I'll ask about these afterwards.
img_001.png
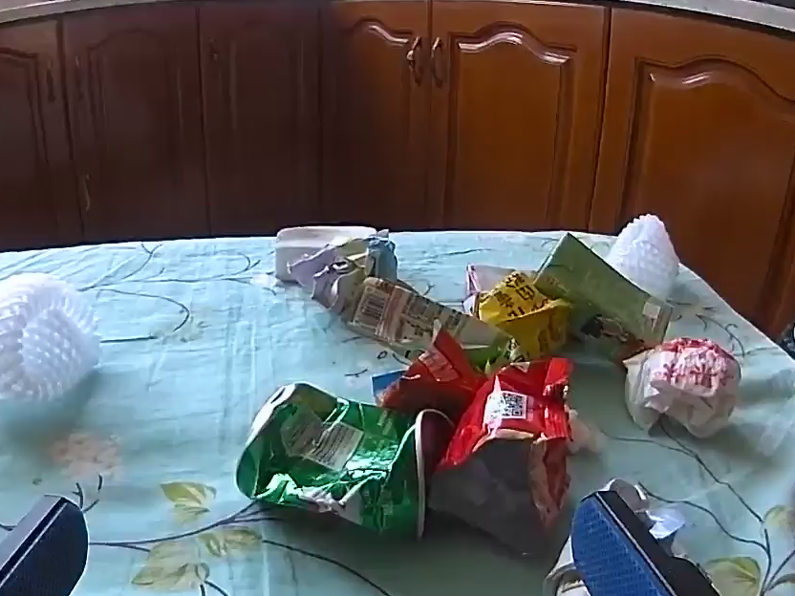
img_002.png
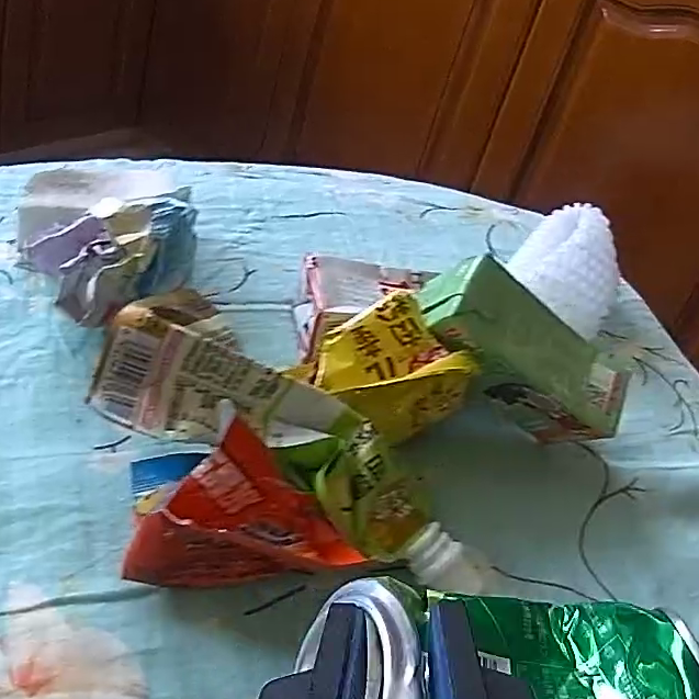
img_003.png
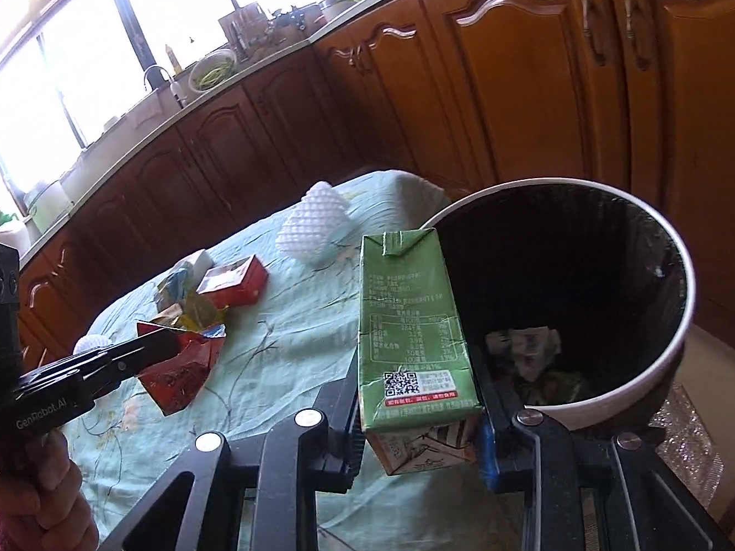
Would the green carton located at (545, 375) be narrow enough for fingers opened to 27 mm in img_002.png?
no
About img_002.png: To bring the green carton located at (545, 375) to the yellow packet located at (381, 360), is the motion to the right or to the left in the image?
left
